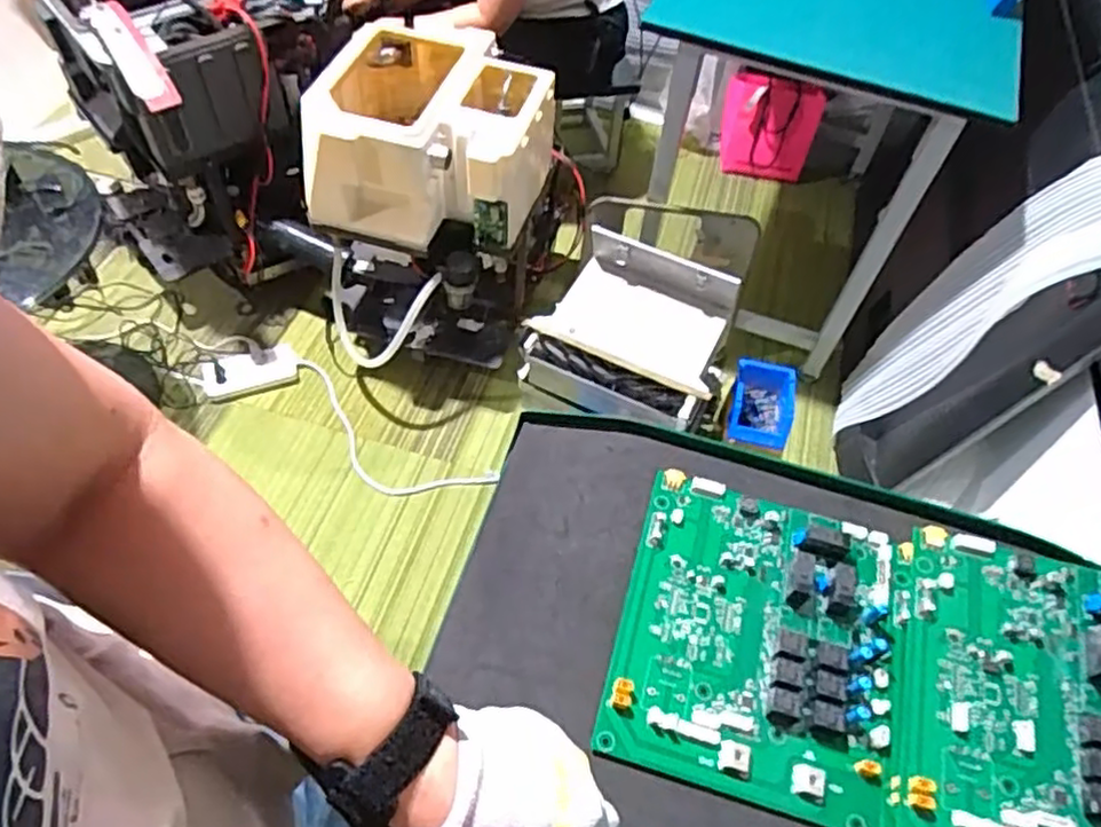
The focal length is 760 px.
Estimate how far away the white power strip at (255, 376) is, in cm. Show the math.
Endpoints: (200, 383), (298, 363)
Physical span: about 21.9 cm
Apparent span = sqrt((298 - 200)^2 + (383 - 363)^2) = 100 px
Depth = focal length * physical span / apparent span = 760 * 21.9 / 100 = 166.4 cm
